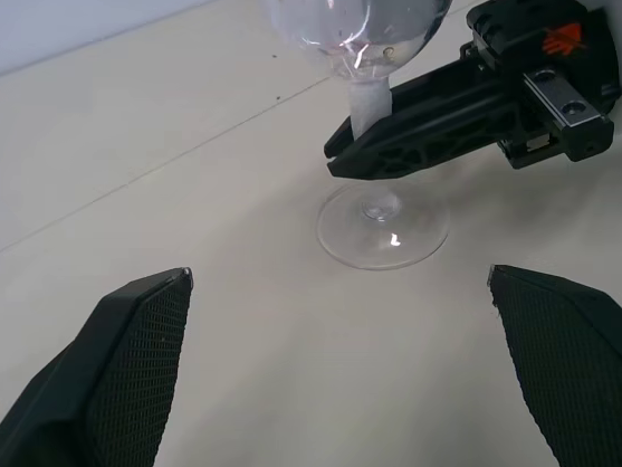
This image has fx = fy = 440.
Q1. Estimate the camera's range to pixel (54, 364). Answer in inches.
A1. 2.5 inches.

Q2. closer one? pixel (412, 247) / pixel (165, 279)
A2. Pixel (165, 279).

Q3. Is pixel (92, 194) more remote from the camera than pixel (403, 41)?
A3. Yes.

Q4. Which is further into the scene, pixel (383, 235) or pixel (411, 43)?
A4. Pixel (383, 235).

